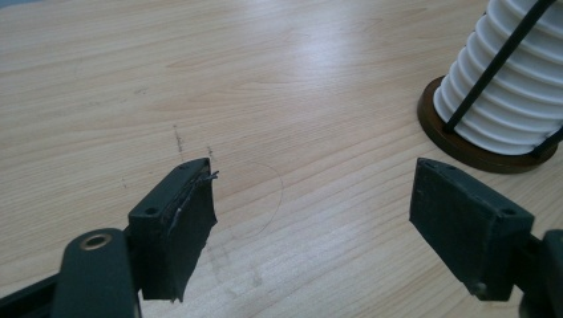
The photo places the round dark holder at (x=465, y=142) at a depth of 22.2 centimetres.
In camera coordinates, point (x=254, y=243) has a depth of 18.1 centimetres.
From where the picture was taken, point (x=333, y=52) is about 30.5 centimetres away.
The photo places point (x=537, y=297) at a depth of 6.1 centimetres.
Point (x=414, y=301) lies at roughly 16.4 centimetres from the camera.
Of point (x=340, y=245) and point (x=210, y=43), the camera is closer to point (x=340, y=245).
